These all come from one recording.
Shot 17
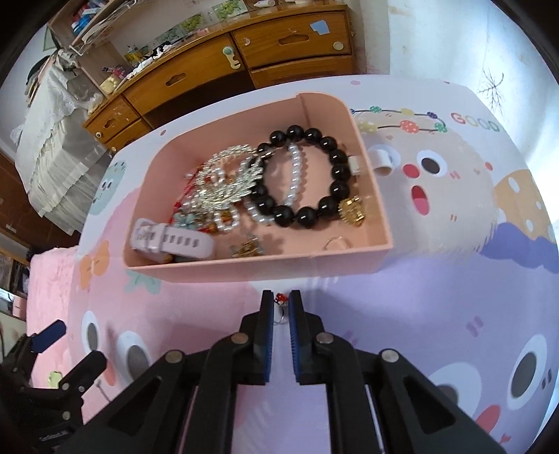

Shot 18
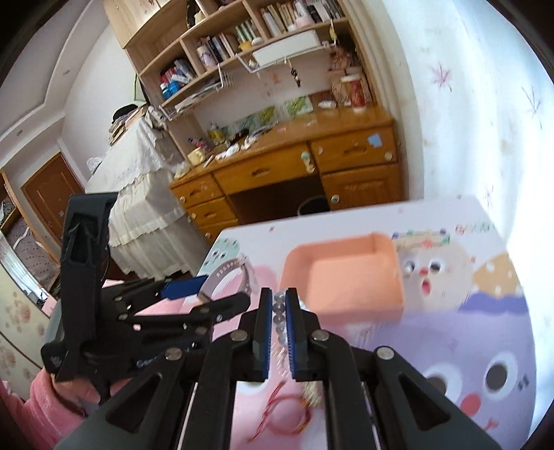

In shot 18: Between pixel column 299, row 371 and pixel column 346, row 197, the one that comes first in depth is pixel column 299, row 371.
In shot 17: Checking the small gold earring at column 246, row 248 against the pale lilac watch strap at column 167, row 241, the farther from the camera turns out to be the small gold earring.
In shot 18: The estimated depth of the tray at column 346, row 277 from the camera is 32.5 cm.
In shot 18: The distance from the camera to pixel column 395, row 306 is 21.3 cm.
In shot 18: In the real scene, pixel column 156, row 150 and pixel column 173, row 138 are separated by 13.3 cm, point to point.
